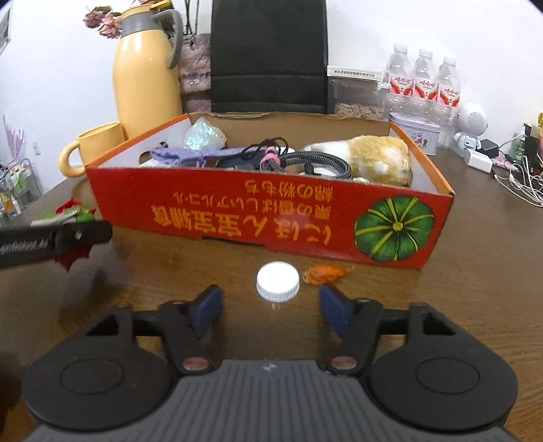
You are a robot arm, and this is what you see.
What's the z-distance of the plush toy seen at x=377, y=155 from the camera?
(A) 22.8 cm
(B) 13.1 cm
(A)
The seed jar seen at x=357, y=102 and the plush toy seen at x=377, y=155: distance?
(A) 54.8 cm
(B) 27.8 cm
(B)
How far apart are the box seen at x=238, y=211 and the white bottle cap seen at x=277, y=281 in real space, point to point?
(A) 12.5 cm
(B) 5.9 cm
(B)
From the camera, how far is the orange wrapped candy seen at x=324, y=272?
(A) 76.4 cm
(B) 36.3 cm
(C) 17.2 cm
(C)
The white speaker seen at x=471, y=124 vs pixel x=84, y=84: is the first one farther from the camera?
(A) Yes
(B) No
(B)
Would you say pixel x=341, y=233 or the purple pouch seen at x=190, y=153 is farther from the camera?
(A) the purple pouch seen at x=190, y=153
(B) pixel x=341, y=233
(A)
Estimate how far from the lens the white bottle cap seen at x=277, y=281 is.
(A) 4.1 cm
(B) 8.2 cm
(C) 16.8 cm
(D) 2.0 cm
(C)
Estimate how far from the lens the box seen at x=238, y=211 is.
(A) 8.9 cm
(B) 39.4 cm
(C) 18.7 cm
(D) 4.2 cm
(C)
